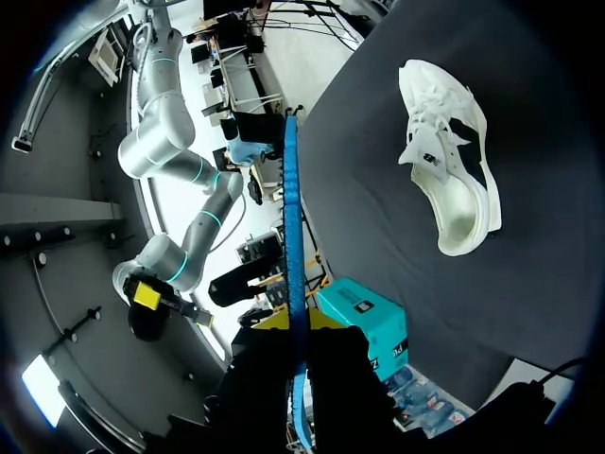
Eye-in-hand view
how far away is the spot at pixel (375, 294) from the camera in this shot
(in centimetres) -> 66.1
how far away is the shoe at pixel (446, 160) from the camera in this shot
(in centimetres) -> 16.5
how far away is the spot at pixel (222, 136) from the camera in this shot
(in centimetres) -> 299.3
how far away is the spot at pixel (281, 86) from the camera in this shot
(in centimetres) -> 241.1
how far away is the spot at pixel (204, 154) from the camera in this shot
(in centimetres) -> 293.9
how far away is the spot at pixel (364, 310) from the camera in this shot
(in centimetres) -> 60.1
